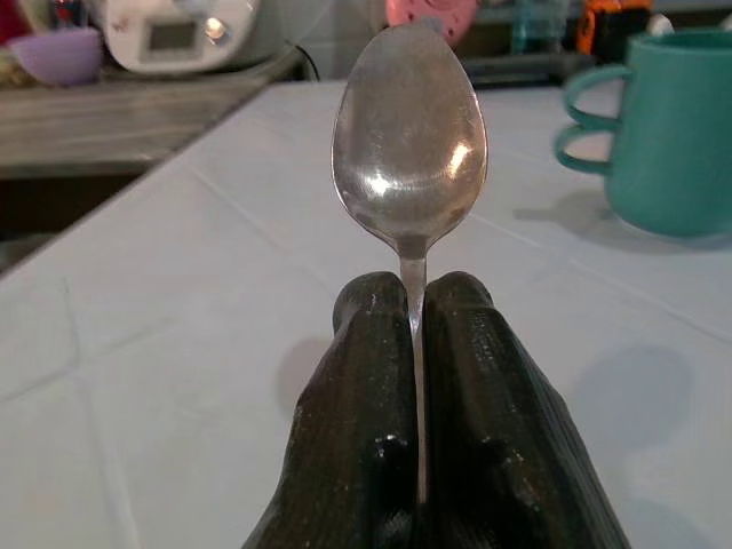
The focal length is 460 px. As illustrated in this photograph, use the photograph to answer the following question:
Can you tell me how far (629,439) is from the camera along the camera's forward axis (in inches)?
6.10

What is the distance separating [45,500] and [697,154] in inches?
11.69

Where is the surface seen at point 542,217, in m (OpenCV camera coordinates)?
(0.112, -0.032, 0.291)

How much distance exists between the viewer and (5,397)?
184mm

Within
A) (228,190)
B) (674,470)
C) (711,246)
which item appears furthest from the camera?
(228,190)

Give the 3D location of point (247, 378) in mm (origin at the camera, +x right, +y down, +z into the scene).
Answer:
(-48, 44, 186)

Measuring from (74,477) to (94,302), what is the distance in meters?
0.111

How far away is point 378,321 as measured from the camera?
0.076 meters

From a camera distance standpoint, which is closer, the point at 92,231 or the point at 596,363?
the point at 596,363

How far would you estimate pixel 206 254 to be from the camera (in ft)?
0.904

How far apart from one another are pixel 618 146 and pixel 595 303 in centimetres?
8.2

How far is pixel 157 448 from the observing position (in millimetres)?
159

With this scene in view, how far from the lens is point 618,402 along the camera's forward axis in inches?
6.62

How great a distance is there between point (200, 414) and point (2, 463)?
6.5 cm

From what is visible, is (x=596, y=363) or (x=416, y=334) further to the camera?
(x=596, y=363)

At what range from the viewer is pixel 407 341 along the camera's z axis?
7.4 centimetres

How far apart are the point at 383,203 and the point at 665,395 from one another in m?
0.135

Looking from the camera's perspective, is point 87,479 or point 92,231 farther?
point 92,231

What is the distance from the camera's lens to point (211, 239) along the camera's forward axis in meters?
0.293

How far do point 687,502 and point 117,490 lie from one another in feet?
0.577

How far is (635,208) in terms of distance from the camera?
0.789 feet

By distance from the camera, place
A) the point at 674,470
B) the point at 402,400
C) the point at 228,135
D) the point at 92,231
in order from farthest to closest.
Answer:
the point at 228,135 > the point at 92,231 > the point at 674,470 > the point at 402,400

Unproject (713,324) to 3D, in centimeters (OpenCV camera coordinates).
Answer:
(15.2, 2.4, 20.0)
